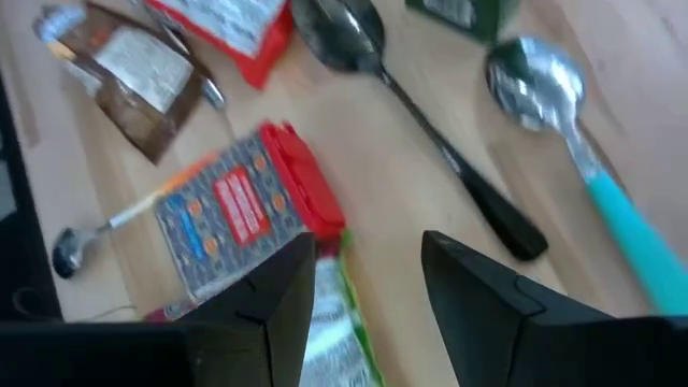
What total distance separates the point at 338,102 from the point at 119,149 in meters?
0.173

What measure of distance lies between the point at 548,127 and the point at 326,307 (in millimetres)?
143

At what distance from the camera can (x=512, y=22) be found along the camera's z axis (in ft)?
0.618

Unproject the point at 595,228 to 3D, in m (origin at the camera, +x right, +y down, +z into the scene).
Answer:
(0.124, 0.018, 0.169)

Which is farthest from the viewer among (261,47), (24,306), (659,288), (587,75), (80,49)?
(24,306)

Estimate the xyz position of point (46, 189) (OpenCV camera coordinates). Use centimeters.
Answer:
(-23.9, -0.2, 28.0)

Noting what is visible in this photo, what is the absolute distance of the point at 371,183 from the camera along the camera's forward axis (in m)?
0.204

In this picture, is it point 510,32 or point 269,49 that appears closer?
point 510,32

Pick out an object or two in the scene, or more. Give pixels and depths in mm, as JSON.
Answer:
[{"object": "red packet", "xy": [231, 219], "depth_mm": 176}, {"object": "black-handled spoon", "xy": [430, 129], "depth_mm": 194}, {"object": "green snack bag", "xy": [334, 333], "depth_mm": 166}]

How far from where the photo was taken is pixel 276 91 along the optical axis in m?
0.226

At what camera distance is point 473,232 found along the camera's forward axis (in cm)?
18.5

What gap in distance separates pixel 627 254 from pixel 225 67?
0.831ft

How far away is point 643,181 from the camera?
165 millimetres

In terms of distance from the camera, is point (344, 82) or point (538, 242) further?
point (344, 82)

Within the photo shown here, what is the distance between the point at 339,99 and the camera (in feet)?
0.701

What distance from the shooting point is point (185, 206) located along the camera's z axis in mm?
184

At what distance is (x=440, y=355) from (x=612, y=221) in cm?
10.6

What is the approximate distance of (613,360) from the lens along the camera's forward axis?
4.1 cm
